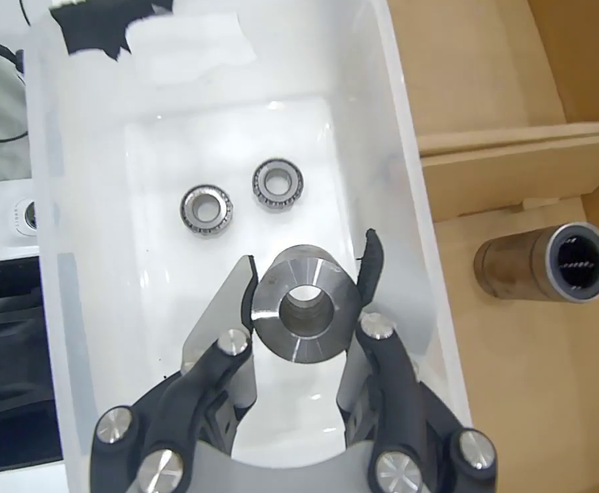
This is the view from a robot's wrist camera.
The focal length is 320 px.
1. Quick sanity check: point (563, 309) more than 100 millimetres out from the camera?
yep
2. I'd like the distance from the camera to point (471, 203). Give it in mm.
241 millimetres
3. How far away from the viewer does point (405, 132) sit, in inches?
6.6 inches
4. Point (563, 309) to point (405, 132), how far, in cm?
21.9 centimetres
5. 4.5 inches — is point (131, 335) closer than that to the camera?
nope
